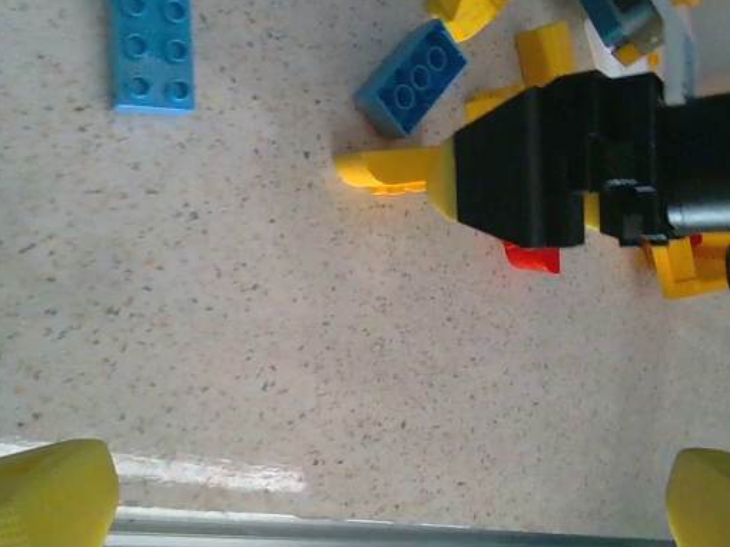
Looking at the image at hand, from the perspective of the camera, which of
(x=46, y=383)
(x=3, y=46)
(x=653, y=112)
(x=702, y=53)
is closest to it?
(x=653, y=112)

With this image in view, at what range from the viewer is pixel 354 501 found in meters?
0.338

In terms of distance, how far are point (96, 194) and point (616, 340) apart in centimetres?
40.9

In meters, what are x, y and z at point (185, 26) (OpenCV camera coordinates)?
(-0.076, -0.105, 0.237)

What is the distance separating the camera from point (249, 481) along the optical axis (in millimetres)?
299

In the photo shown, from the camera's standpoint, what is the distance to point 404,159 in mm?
291

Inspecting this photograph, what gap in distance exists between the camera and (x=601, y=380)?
0.462 m

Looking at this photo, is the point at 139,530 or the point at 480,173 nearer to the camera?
the point at 480,173

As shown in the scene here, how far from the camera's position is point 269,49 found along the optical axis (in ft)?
0.916

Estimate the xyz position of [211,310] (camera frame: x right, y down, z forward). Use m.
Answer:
(-0.076, 0.018, 0.278)

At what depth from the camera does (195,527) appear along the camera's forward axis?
11.26 inches

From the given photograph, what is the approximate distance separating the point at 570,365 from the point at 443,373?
5.26 inches

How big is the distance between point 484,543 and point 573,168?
1.035ft

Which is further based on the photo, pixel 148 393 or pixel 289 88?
pixel 289 88

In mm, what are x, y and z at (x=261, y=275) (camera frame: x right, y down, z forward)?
(-53, 1, 290)

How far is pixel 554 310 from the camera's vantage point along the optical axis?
41.9 cm

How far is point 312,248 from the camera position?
0.999 ft

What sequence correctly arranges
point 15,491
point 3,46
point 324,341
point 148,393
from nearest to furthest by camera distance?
point 15,491, point 3,46, point 148,393, point 324,341

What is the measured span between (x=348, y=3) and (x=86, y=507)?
0.282 metres

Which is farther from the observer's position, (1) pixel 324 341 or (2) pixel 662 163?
(1) pixel 324 341

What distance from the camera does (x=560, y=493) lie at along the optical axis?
1.467 ft

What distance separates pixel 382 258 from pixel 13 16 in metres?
0.207

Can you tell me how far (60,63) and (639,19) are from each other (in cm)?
23.9
